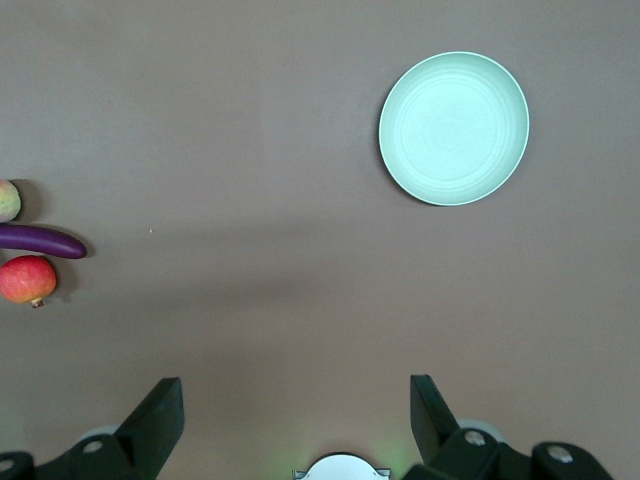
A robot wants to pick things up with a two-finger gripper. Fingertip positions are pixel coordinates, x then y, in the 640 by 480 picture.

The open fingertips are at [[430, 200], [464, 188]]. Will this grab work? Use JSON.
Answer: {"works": false, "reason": "too_narrow"}

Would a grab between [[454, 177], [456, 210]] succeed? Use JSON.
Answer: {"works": true}

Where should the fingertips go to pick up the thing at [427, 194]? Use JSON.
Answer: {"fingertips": [[459, 177], [465, 208]]}

